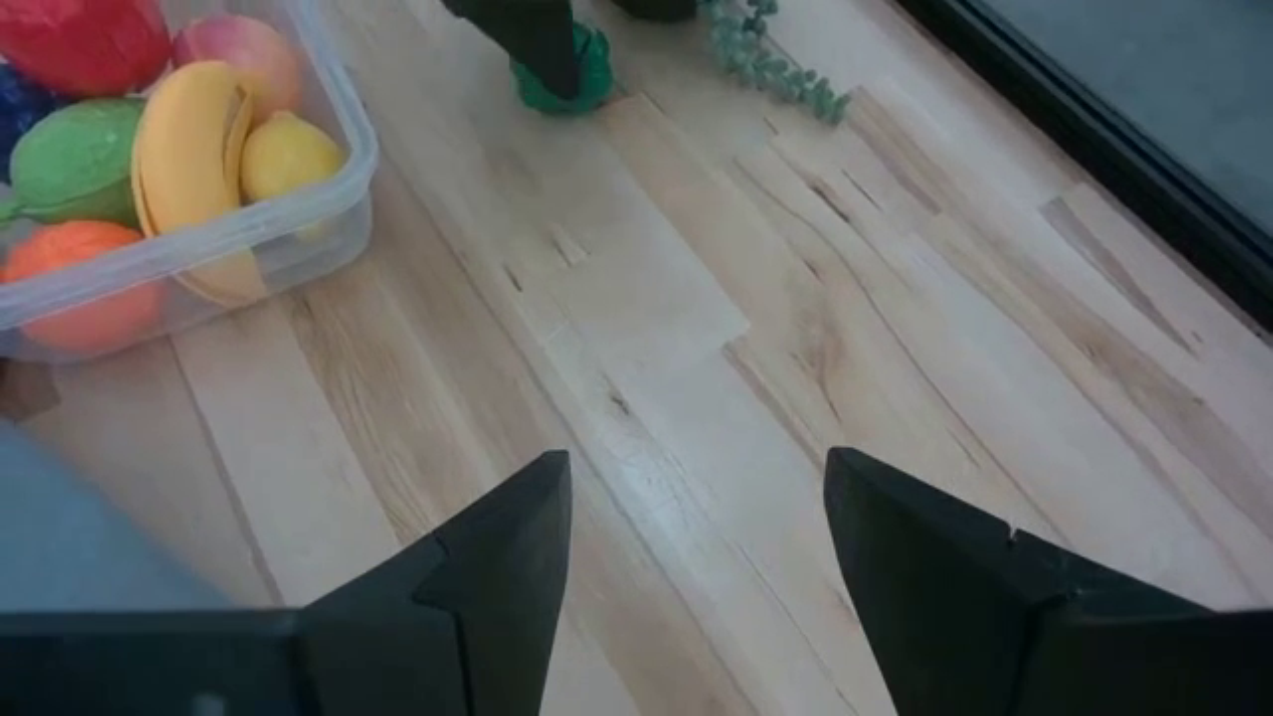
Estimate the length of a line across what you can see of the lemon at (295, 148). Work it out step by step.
Actual span ≈ 3.6 cm
Edge pixels: (241, 167), (327, 137)
Span in pixels = √((327 − 241)² + (167 − 137)²) = 91 px
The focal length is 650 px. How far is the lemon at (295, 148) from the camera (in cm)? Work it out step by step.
Depth = focal length × actual span ÷ span in pixels = 650 × 3.6 ÷ 91 = 25.7 cm
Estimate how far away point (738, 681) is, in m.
0.234
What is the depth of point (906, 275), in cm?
31.7
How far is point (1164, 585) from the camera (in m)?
0.263
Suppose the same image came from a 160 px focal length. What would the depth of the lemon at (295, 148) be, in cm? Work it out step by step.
Depth = focal length × actual span ÷ span in pixels = 160 × 3.6 ÷ 91 = 6.3 cm
